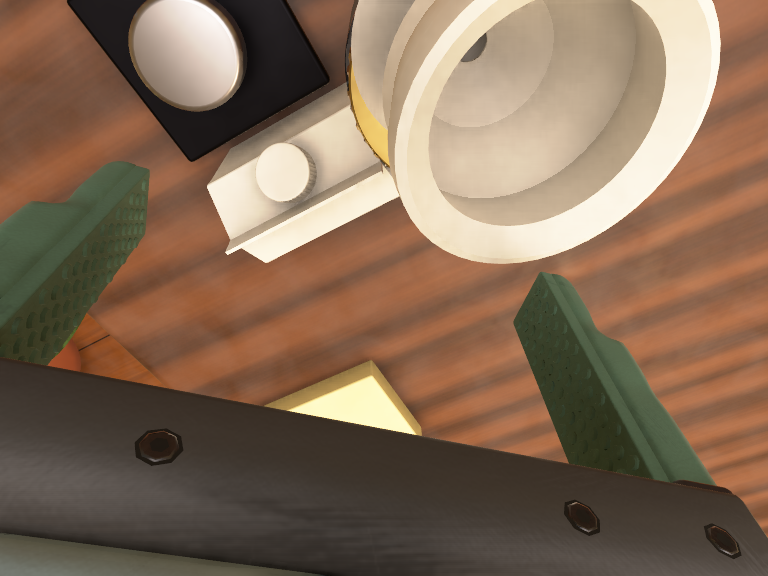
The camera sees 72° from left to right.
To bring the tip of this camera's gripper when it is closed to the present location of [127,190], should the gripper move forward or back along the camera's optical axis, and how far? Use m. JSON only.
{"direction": "back", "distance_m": 0.028}

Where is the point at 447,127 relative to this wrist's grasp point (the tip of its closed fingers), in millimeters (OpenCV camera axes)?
(33, -49, 45)

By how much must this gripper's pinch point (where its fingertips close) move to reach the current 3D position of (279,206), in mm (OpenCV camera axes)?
(-48, -35, 145)

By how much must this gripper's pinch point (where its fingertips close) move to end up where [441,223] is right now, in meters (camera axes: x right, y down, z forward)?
(0.027, -0.009, 0.008)

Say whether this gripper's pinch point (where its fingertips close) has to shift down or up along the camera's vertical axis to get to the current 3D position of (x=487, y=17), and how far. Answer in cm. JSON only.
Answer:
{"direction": "up", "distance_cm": 5.2}

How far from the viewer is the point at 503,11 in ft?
0.405

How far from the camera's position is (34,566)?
0.043m

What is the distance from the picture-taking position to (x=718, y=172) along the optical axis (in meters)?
0.378

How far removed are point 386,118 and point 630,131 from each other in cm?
7.8

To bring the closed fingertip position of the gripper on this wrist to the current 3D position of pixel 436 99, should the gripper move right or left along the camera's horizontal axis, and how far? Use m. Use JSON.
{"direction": "right", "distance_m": 0.023}

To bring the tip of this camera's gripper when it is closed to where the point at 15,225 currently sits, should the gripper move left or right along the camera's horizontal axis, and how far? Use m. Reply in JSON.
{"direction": "left", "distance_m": 0.059}

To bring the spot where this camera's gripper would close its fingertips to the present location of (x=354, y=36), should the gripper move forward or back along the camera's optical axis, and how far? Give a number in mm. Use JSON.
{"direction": "forward", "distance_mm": 34}

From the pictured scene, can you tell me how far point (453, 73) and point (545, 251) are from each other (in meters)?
0.078

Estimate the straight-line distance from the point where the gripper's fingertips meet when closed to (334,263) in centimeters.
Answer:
26.0

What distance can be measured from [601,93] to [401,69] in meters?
0.083

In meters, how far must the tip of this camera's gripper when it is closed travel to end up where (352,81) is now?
0.094

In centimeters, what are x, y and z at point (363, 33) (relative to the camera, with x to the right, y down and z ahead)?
(-0.7, -8.9, 18.6)

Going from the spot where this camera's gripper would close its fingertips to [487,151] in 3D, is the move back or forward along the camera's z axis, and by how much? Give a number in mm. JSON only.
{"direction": "forward", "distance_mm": 48}

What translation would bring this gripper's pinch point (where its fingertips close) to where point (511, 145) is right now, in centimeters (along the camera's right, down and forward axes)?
(5.8, -4.3, 4.8)

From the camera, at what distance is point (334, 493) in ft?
0.190
